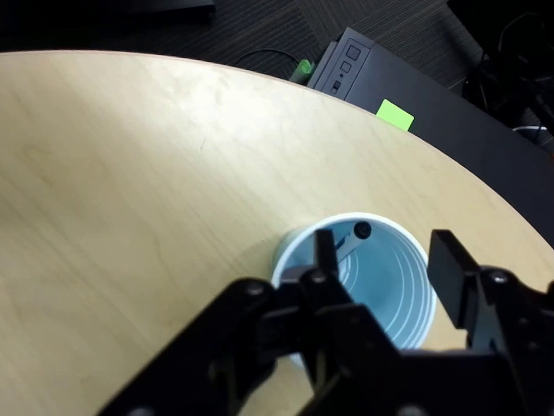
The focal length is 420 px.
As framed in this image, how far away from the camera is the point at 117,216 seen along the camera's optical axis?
326 millimetres

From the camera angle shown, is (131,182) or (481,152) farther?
(481,152)

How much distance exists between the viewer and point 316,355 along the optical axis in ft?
0.35

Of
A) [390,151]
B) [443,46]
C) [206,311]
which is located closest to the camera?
[206,311]

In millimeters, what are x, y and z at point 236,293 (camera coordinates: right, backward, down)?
(-11, -117, 23)

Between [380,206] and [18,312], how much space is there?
0.29m

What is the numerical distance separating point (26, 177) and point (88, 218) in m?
0.05

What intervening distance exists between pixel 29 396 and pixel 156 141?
20.9cm

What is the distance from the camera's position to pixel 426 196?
37.1 centimetres

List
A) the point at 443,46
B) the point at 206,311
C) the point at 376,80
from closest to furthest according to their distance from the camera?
the point at 206,311 < the point at 376,80 < the point at 443,46

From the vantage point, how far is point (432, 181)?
0.37m

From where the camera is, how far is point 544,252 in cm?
39.5

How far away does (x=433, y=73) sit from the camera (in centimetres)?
115.4

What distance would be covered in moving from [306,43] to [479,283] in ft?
3.49

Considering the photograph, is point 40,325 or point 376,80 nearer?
point 40,325

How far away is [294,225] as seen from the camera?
351 mm

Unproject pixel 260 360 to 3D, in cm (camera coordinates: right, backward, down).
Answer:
(-0.4, -11.8, 4.3)

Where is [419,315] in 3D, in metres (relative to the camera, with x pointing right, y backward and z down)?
(0.083, -0.242, 0.063)

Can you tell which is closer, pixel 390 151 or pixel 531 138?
pixel 390 151

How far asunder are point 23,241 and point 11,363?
0.292 ft

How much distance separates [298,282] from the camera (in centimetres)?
12.7

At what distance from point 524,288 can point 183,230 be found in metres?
0.26

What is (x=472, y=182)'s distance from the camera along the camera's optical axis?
378 mm
